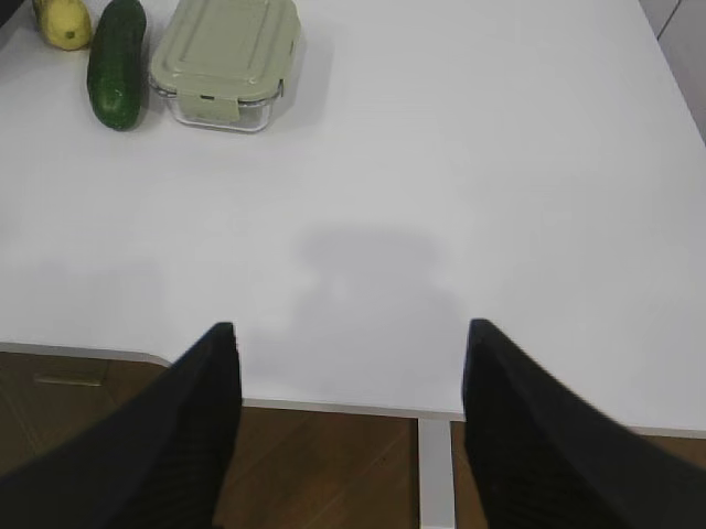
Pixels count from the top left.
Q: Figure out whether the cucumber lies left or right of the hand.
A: left
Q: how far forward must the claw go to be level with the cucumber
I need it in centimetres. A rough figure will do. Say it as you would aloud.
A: thirty-five centimetres
